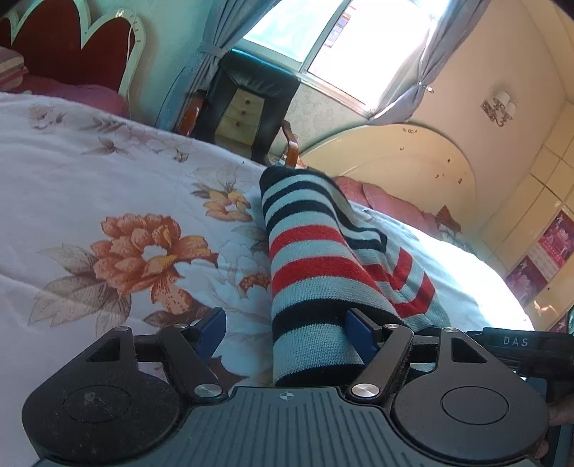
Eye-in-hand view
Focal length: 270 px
closer to viewer the dark leather armchair @ (251, 108) vs the floral bedspread @ (108, 201) = the floral bedspread
viewer distance to the surface at (67, 292) = 0.132 m
Distance (the dark leather armchair @ (251, 108), the floral bedspread @ (108, 201)) = 1.298 m
